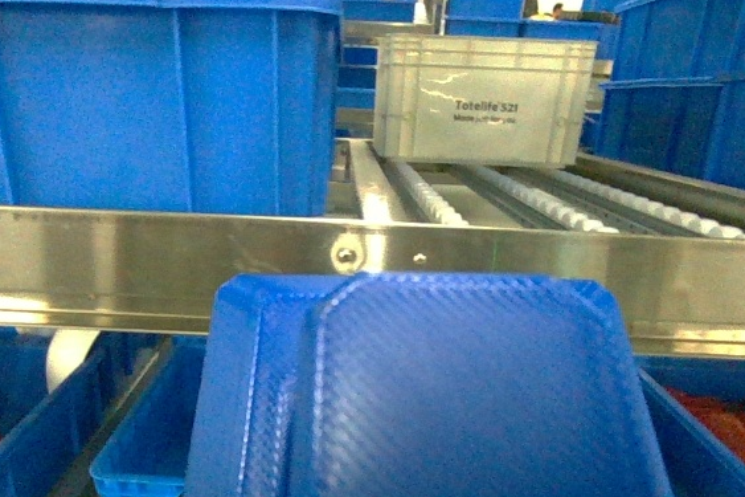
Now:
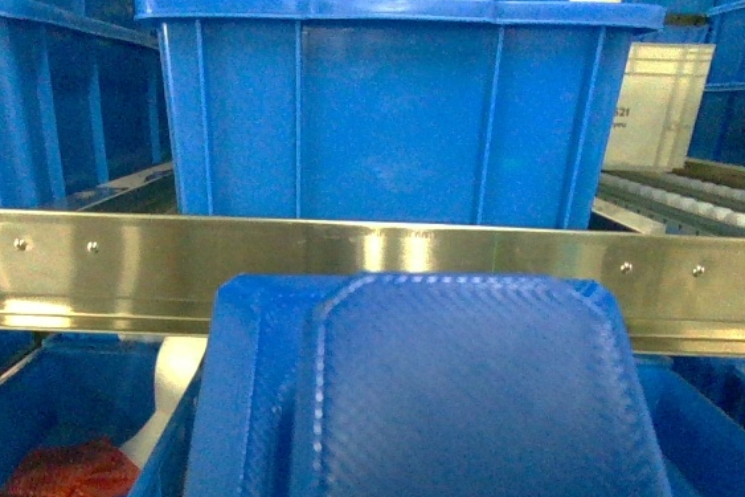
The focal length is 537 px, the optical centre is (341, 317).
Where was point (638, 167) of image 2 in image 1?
[530, 163]
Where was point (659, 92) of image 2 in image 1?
[546, 87]
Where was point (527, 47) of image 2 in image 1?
[210, 30]
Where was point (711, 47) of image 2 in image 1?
[593, 43]
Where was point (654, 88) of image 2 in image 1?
[541, 83]
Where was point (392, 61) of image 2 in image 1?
[78, 46]
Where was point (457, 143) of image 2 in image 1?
[160, 129]
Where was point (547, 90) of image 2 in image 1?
[241, 75]
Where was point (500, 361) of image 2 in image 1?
moved
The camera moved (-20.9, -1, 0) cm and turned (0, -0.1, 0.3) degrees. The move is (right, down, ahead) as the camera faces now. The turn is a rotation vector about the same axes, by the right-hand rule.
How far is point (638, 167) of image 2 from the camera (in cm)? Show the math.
Same point in image 1: (530, 163)
Lens distortion: small
With the camera's turn undone = (530, 163) rotated by (0, 0.1, -0.3) degrees = (530, 162)
Parallax in x = 530 - 638 = -108 px
Pixels from centre = 530 - 341 = 189 px
Depth = (focal length * move right - pixels from centre * move ahead) / parallax = (537 * (-20.9) - 189 * 0) / (-108) = (-11223.3 - 0) / (-108) = -11223.3 / (-108) = 103.9 cm
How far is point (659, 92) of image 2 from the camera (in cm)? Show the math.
Same point in image 1: (546, 87)
Lens distortion: small
With the camera's turn undone = (546, 87) rotated by (0, 0.1, -0.3) degrees = (546, 86)
Parallax in x = 546 - 659 = -113 px
Pixels from centre = 546 - 341 = 205 px
Depth = (focal length * move right - pixels from centre * move ahead) / parallax = (537 * (-20.9) - 205 * 0) / (-113) = (-11223.3 - 0) / (-113) = -11223.3 / (-113) = 99.3 cm
